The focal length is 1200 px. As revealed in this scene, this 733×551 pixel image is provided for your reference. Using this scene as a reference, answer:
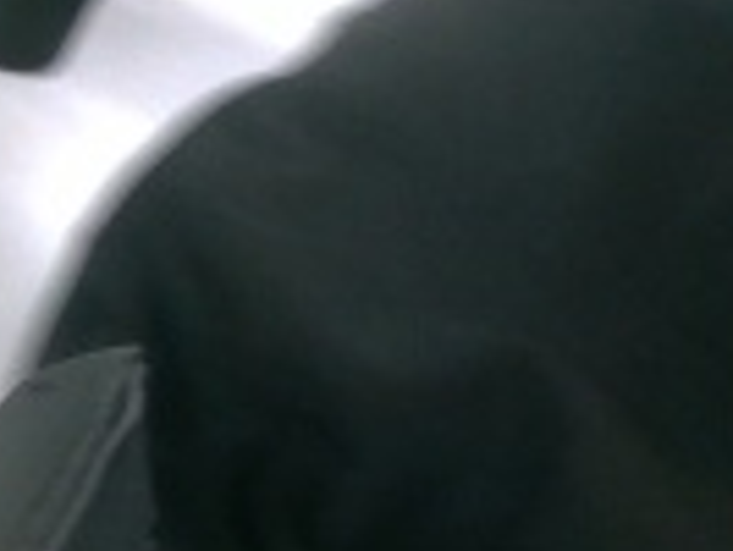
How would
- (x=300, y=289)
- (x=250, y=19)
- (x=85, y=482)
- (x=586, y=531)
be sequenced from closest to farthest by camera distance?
(x=85, y=482) → (x=586, y=531) → (x=300, y=289) → (x=250, y=19)

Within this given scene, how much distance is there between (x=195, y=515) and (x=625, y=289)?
6.7 cm

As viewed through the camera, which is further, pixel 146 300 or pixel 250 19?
pixel 250 19

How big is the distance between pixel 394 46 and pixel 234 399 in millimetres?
77

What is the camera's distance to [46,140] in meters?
0.225

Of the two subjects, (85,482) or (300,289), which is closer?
(85,482)

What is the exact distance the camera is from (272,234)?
0.181 meters

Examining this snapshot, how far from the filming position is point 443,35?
0.205 m

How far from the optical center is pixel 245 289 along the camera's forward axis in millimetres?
173

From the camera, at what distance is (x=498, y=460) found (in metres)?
0.144

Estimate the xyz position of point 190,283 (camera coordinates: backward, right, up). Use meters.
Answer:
(-0.175, -0.026, -0.001)

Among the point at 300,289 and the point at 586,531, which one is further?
the point at 300,289

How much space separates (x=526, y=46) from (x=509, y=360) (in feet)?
0.204

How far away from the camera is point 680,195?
0.572 ft

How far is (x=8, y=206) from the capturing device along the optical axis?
215mm

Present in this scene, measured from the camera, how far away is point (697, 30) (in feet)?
0.623

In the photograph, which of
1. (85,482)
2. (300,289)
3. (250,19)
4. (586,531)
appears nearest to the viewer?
(85,482)

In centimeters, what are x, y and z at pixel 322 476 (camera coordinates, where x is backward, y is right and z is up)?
(-14.5, -0.5, -2.5)

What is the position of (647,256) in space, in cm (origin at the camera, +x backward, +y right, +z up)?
(-17.0, 4.0, 0.2)

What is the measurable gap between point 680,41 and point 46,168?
0.370 feet

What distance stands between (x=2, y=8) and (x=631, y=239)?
0.294ft

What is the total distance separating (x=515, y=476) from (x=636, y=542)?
0.056ft

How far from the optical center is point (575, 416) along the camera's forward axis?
149mm
